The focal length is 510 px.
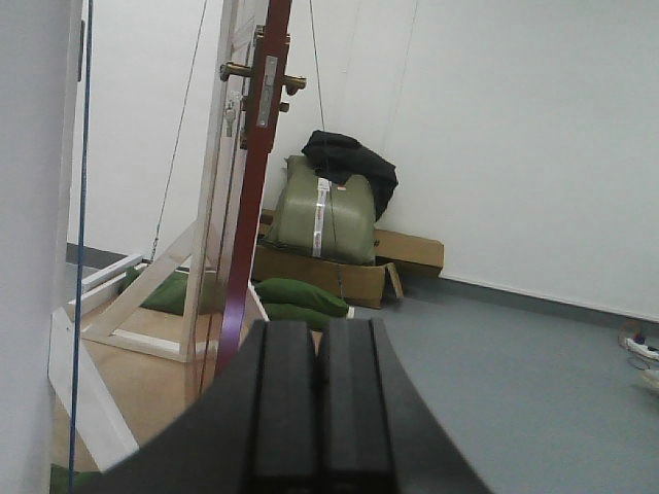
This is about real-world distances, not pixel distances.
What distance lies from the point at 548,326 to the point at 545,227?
625 mm

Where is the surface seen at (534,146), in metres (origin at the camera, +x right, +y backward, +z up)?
(1.363, -3.219, 0.486)

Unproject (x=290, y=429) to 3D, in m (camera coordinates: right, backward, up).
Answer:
(-0.004, -0.080, -0.032)

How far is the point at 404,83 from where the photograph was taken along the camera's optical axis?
10.716ft

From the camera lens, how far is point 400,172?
3378 millimetres

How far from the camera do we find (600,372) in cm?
264.1

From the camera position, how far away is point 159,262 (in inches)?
76.45

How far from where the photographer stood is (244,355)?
0.10 meters

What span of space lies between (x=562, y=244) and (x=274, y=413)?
11.798 ft

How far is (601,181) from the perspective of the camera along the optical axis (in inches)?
126.01

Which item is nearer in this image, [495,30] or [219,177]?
[219,177]

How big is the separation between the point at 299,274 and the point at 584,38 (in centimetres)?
219.7

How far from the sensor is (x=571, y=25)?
3.06 meters

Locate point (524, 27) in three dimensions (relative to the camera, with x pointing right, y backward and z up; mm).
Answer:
(1246, -3099, 1185)

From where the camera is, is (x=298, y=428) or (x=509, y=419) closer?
(x=298, y=428)

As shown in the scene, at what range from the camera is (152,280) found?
1.96 metres

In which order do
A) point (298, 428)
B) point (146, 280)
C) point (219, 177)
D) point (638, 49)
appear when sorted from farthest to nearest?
1. point (638, 49)
2. point (146, 280)
3. point (219, 177)
4. point (298, 428)

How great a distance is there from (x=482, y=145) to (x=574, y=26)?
84.9 centimetres

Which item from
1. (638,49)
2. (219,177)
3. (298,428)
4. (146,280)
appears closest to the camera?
(298,428)

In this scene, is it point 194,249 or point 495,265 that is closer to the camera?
point 194,249

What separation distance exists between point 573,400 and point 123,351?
6.342 ft

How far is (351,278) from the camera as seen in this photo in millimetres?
2912

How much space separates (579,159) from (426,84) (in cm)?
104.8
